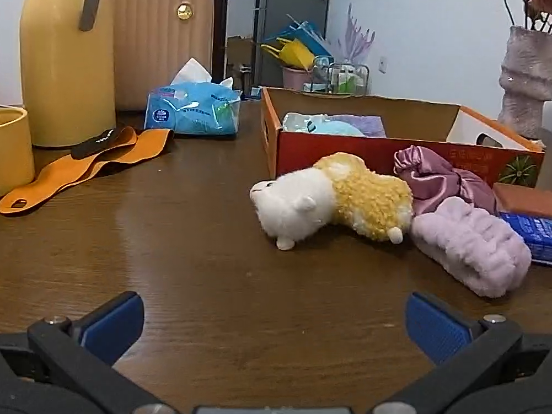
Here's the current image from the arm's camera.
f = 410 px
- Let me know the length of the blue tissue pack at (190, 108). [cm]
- 13.1 centimetres
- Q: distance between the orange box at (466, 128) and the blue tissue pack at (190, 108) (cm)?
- 42.2 centimetres
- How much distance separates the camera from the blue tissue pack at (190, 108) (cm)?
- 56.0 centimetres
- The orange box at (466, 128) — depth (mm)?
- 599 millimetres
